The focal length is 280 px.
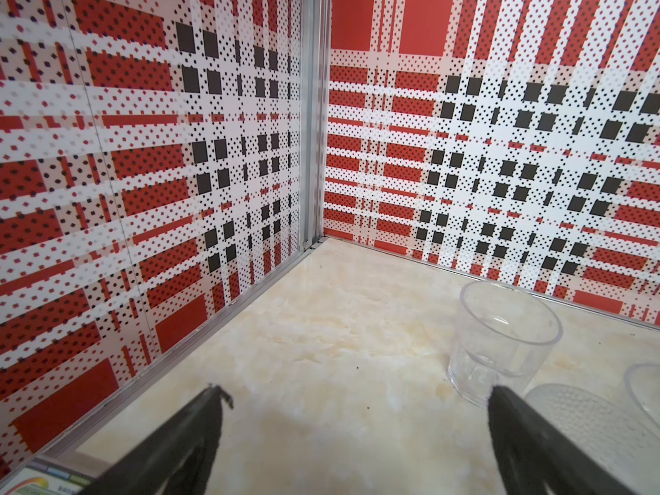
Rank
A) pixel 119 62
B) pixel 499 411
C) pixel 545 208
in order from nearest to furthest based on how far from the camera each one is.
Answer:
pixel 499 411
pixel 119 62
pixel 545 208

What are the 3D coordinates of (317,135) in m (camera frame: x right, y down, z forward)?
(-0.019, -0.188, 0.500)

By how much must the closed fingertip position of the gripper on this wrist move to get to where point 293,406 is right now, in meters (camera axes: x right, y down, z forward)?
(-0.040, 0.083, 0.157)

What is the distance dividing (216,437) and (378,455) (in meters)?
0.172

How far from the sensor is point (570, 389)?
0.520ft

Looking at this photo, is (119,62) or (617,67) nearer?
(119,62)

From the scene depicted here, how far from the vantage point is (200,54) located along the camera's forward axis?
0.991ft

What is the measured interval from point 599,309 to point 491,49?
1.399 feet

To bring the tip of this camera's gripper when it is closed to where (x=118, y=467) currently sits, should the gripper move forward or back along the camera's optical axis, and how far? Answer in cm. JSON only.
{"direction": "back", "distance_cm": 2.8}

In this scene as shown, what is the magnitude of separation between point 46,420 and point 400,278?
1.343ft

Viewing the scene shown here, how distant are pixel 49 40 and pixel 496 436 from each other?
1.083 feet

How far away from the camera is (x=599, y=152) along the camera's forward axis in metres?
0.364

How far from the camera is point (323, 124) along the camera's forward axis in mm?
500

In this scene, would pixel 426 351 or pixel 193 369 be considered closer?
pixel 193 369

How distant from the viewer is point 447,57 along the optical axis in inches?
15.54

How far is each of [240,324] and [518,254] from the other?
0.463 m

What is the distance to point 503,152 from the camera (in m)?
0.414

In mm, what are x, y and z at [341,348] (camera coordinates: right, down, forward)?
(15, 106, 311)

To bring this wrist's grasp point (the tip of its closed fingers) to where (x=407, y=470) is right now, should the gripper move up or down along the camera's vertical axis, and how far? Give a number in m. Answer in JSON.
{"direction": "down", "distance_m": 0.110}

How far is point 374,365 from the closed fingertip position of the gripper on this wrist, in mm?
213

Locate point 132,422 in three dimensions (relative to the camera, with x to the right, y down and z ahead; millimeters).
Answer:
(-156, 131, 238)

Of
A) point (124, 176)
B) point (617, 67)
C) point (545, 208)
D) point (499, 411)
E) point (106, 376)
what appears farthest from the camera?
point (545, 208)

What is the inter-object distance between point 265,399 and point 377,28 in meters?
0.488

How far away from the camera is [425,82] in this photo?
1.377ft

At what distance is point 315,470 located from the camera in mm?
210

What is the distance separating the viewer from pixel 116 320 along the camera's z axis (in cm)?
29.4

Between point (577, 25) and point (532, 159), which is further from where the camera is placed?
point (532, 159)
